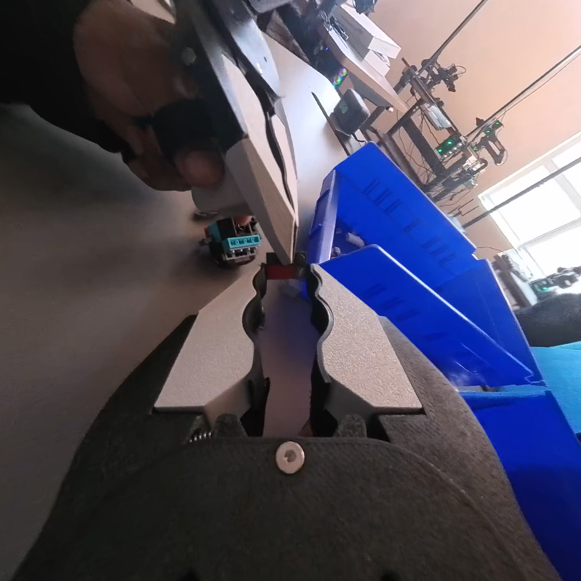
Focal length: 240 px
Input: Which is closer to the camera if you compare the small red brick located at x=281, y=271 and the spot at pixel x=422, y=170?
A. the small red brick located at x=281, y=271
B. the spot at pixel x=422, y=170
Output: A
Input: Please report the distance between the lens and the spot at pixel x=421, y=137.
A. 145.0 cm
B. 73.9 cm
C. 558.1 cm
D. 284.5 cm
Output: D
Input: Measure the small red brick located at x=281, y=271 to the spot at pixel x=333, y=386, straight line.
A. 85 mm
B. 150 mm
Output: A
